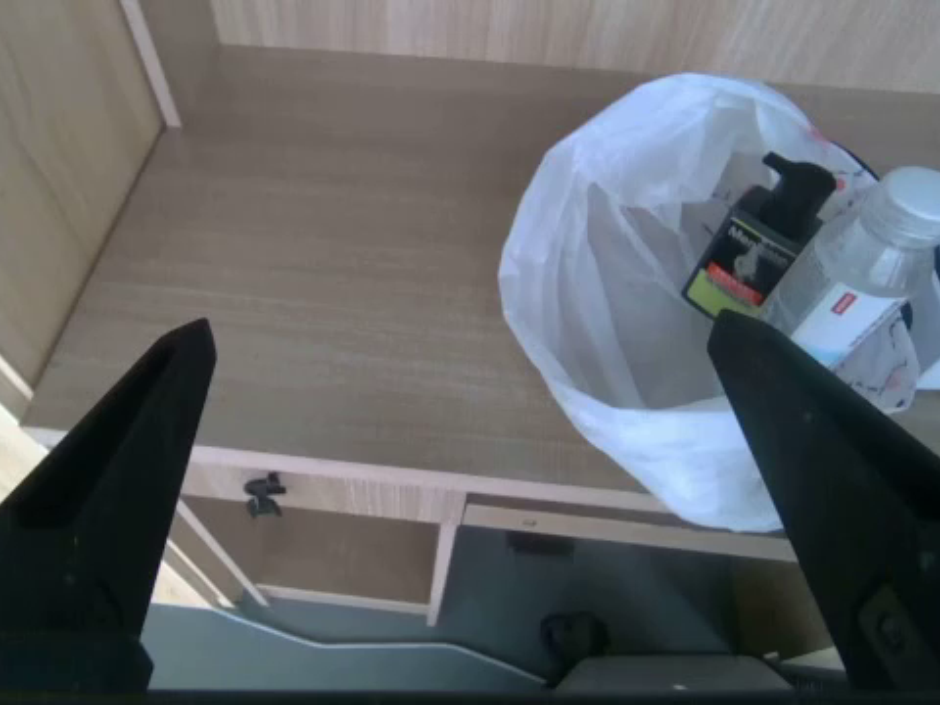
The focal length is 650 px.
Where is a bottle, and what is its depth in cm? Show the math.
Location: (854, 277)
Endpoints: (831, 220), (905, 298)
Size in pixels = √((905 - 831)² + (298 - 220)²) = 108 px
Real size ≈ 5.2 cm
Distance from the camera = focal length × real size / size in pixels = 650 × 5.2 / 108 = 31.3 cm
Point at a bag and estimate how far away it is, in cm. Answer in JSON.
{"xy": [641, 179], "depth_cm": 51.4}
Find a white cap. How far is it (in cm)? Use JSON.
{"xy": [915, 212], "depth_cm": 29.2}
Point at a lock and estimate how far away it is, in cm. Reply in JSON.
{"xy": [263, 488], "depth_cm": 45.6}
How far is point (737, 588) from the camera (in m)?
1.025
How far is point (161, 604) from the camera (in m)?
1.052
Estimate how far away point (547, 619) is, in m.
1.023
